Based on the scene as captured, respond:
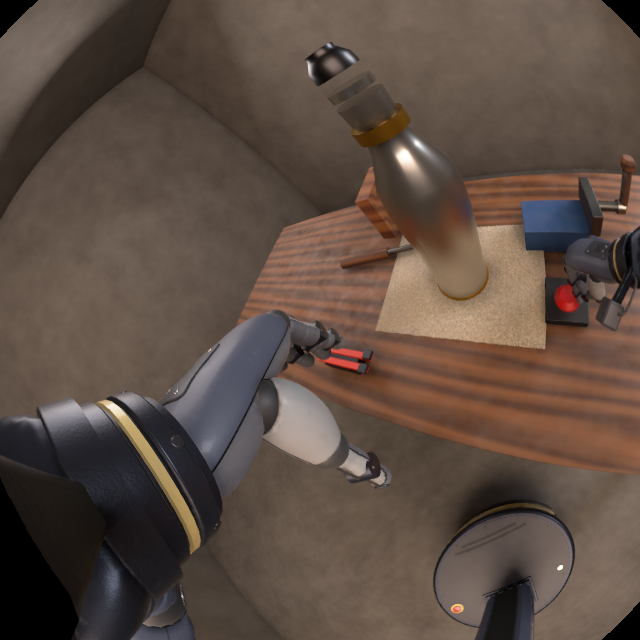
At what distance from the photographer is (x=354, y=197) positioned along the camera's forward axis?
2310 millimetres

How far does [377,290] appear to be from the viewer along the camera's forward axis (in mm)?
619

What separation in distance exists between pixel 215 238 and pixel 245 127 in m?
1.086

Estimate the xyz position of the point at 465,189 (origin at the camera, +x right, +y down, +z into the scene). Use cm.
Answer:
(20.0, -17.9, 28.2)

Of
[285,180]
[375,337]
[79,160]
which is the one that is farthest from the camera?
[285,180]

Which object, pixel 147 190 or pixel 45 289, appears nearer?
pixel 45 289

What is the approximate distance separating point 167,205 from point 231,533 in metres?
2.684

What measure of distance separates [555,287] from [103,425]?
547 millimetres

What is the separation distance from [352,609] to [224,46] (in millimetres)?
3651

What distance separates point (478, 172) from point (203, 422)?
2174 mm

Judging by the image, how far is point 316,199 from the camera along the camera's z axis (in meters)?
2.533

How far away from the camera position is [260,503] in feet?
4.908

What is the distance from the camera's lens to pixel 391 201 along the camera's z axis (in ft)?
0.991

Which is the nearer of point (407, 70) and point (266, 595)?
point (407, 70)

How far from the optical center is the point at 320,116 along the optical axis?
1528mm

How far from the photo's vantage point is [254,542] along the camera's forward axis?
4.411ft

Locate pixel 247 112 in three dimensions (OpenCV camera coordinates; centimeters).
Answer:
(-61.5, -176.1, 162.1)

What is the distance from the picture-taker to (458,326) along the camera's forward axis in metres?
0.438

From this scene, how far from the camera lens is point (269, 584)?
1081 mm

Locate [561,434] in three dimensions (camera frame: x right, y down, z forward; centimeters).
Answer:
(36.6, 17.4, 23.8)

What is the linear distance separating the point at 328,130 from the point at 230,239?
122.3 centimetres

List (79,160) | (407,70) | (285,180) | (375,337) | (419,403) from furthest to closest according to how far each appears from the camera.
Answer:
(285,180), (79,160), (407,70), (375,337), (419,403)

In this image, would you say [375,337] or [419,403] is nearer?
[419,403]
